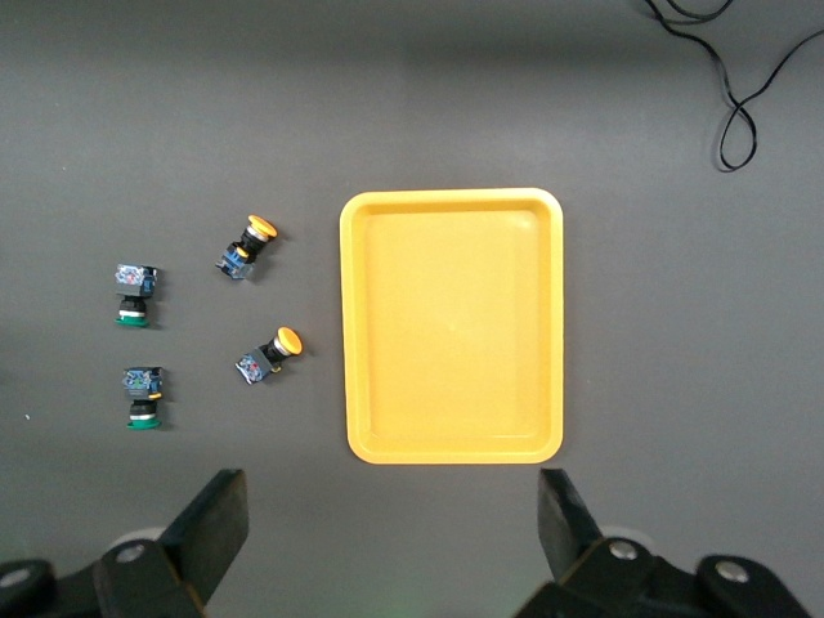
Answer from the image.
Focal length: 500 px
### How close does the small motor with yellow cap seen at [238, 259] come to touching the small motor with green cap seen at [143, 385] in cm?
16.2

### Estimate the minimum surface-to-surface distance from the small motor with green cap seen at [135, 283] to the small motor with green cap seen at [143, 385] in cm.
5.0

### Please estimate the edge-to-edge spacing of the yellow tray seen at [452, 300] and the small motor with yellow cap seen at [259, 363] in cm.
5.7

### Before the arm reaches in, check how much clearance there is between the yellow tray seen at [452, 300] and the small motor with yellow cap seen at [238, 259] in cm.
8.7

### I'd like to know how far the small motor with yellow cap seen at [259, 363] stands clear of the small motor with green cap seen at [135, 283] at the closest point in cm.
13.3

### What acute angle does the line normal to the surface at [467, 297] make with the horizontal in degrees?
90

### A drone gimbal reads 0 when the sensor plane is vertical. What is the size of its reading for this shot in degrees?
84

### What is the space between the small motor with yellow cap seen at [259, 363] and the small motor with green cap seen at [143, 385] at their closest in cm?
11.1

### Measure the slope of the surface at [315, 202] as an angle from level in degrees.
0

